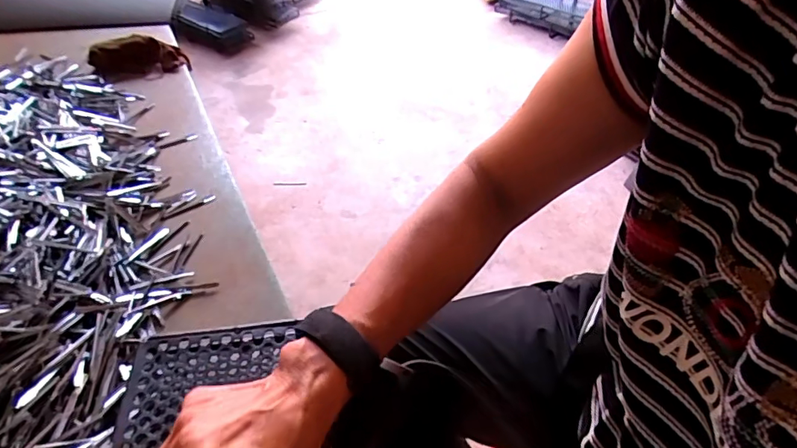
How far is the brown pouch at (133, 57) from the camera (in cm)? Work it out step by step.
Edges: (87, 62), (182, 50)
Real span ≈ 17.3 cm
Span in the image = √((182 - 87)² + (62 - 50)²) = 96 px
Focal length ≈ 480 px
Distance from the camera = focal length × real span / span in the image = 480 × 17.3 / 96 = 86.5 cm
